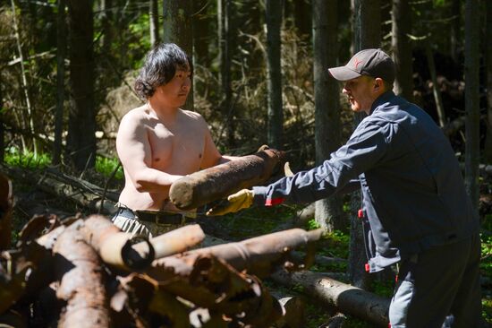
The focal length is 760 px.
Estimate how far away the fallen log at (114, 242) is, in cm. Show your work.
Endpoints: (82, 228), (151, 262)
Actual size: about 38.5 cm
Size in pixels = sqrt((151 - 82)^2 + (262 - 228)^2) = 77 px
Distance from the camera = focal length * actual size / size in pixels = 760 * 38.5 / 77 = 380.0 cm
